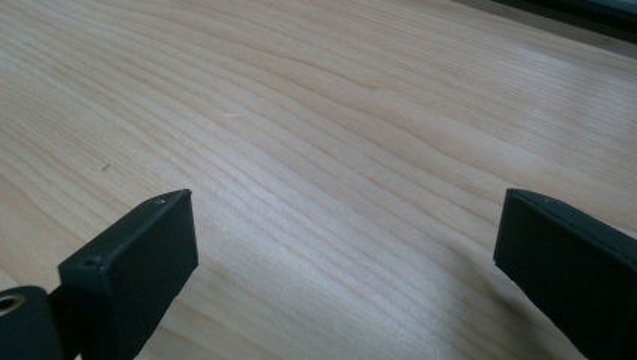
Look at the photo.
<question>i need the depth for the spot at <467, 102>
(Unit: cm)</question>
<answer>14.3 cm</answer>
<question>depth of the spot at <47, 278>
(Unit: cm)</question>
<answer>10.3 cm</answer>
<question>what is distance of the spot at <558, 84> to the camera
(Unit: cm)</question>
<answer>14.9 cm</answer>
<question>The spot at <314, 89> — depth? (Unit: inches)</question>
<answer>5.8 in</answer>
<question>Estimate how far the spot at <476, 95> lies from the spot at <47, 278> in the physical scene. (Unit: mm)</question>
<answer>177 mm</answer>
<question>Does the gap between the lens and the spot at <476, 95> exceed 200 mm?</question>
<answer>No</answer>
